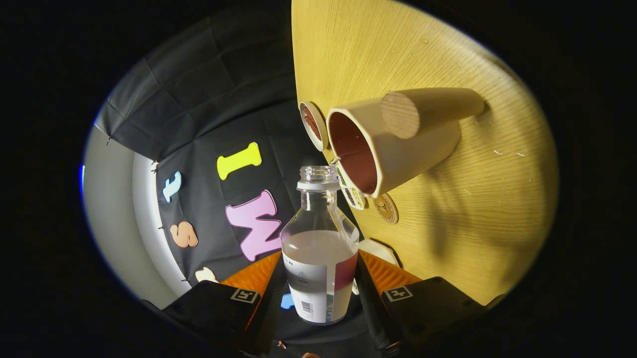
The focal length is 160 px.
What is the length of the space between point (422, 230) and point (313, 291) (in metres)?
0.241

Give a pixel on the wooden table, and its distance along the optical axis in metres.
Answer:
[447, 239], 0.184 metres

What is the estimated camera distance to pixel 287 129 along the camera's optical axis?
0.886 meters

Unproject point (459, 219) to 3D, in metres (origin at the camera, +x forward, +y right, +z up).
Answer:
(0.152, 0.175, -0.050)

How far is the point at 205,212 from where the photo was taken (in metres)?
0.777

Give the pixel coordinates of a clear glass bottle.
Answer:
(318,248)

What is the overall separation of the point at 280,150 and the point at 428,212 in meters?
0.793

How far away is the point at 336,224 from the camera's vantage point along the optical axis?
0.110 meters

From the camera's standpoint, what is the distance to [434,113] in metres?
0.044

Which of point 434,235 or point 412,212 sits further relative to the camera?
point 412,212

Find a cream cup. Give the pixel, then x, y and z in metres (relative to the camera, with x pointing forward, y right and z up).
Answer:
[397,154], at (0.089, 0.044, 0.021)

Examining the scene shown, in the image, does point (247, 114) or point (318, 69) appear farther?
point (247, 114)

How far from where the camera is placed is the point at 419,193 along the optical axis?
0.225m

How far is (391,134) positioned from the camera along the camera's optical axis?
8.4 cm

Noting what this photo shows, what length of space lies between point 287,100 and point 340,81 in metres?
0.835

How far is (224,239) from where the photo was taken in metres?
0.735

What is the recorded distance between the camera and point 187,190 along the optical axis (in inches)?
32.09

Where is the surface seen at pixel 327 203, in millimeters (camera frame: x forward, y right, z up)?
(112, 2, -14)

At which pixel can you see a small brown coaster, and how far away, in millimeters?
(385, 208), 357 millimeters

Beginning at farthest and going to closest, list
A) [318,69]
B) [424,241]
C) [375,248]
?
[375,248] > [318,69] > [424,241]

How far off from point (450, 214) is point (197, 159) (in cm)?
128.0

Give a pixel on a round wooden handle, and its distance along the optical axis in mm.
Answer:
(428,111), 43 mm
